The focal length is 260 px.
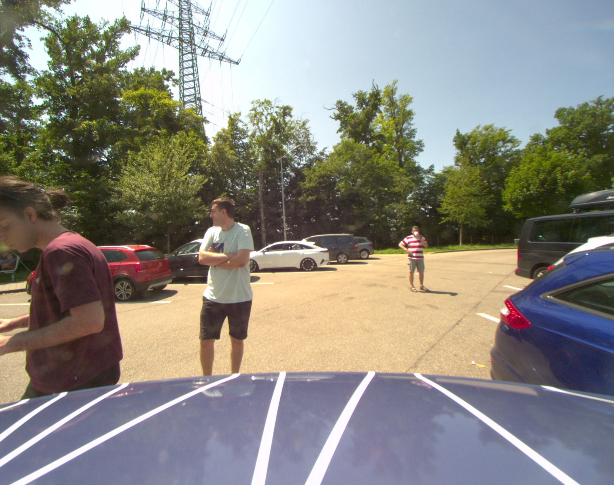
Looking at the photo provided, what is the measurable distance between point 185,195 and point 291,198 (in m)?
13.3

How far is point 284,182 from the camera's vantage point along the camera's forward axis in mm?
29610

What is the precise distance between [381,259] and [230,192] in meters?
15.0

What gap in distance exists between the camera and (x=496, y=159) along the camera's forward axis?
4102 centimetres

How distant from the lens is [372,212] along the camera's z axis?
88.5 ft

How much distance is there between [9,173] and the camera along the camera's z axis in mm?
11041

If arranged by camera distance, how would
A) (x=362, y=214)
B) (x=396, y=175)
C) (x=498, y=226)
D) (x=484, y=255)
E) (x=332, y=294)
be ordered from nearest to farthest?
(x=332, y=294) < (x=484, y=255) < (x=362, y=214) < (x=396, y=175) < (x=498, y=226)

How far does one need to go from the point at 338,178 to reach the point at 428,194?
51.3 ft

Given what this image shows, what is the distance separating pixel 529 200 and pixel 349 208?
16711 millimetres

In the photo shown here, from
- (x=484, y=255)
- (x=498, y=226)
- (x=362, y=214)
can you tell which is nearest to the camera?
(x=484, y=255)

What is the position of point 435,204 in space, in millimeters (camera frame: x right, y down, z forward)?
(16240, -4839, 35097)

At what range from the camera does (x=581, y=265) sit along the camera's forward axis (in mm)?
3958

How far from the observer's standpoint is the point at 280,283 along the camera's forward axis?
9.70 meters

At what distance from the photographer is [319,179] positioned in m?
30.5

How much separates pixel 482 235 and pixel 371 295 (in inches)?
1515

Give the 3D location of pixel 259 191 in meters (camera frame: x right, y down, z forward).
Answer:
(-5.13, -5.41, 27.33)

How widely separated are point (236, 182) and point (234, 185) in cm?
218

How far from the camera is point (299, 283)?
9.57m

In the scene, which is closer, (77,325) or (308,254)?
(77,325)

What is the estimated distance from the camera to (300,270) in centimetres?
1201

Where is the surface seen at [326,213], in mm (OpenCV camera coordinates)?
(1808, -2924, 26551)

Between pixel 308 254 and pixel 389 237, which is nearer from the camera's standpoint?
pixel 308 254

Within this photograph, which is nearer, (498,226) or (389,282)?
(389,282)
